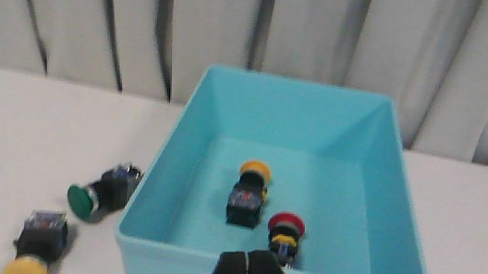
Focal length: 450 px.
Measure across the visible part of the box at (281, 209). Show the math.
Actual size ≈ 23.3 cm
Opposite edges: (141, 182), (418, 237)
Apparent size = √((418 − 141)² + (237 − 182)²) = 282 px
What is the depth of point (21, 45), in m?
0.692
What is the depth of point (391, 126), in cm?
51.8
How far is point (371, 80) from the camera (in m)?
0.598
